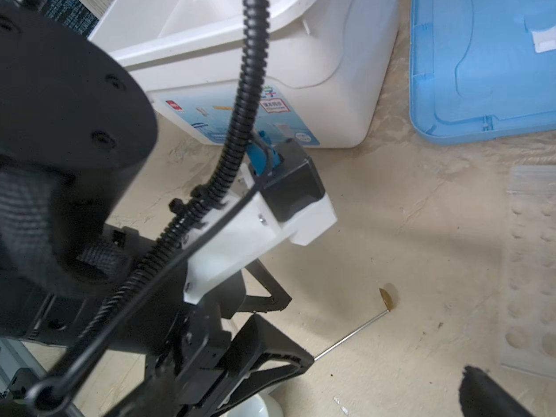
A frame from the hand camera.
### whats closer to the camera point column 145, row 23 or point column 523, row 292
1) point column 145, row 23
2) point column 523, row 292
2) point column 523, row 292

### whats closer to the camera point column 412, row 74 or point column 67, row 312
1) point column 412, row 74
2) point column 67, row 312
2) point column 67, row 312

### whats closer to the camera point column 298, row 22 or point column 206, row 46
1) point column 206, row 46
2) point column 298, row 22
2) point column 298, row 22

### From this vantage point, how far off is point column 542, row 256?
1) 11.9 centimetres
2) 19.7 centimetres
2) 19.7 centimetres

### Measure how far point column 542, row 256 and point column 145, row 23 are from each other.
1) 106.0 centimetres
2) 23.5 centimetres
3) 50.0 centimetres
4) 11.1 centimetres
3) 50.0 centimetres

### Give an estimate of the distance between point column 298, row 22 and point column 67, row 312.
1) 19.6 centimetres
2) 30.1 centimetres
1) 19.6 centimetres

